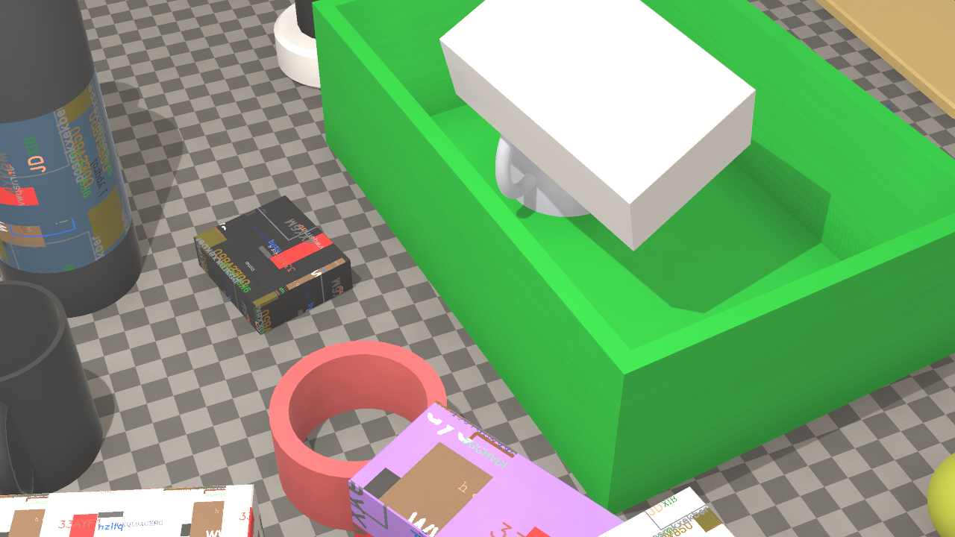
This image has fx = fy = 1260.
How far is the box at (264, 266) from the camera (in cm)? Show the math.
Physical size ≈ 7.5 cm
Opposite edges: (220, 289), (326, 235)
Size in the image = sqrt((326 - 220)^2 + (289 - 235)^2) = 119 px
Distance = focal length * physical size / size in the image = 1260 * 7.5 / 119 = 79.4 cm
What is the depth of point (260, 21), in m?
1.05
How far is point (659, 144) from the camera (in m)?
0.70
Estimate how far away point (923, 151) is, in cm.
73.4
